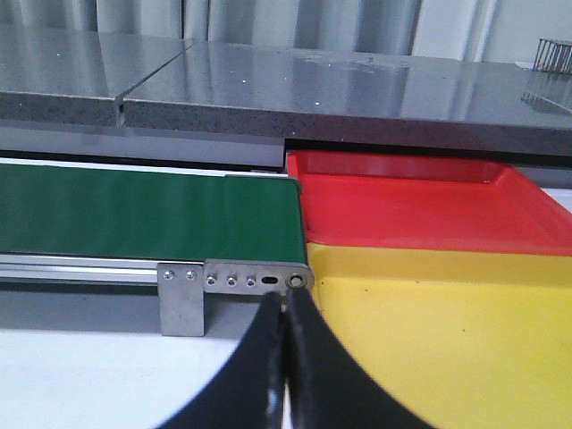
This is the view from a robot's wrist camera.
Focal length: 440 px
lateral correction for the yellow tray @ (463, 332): right: 14.4 cm
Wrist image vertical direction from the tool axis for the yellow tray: down
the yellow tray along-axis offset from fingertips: 20.9 cm
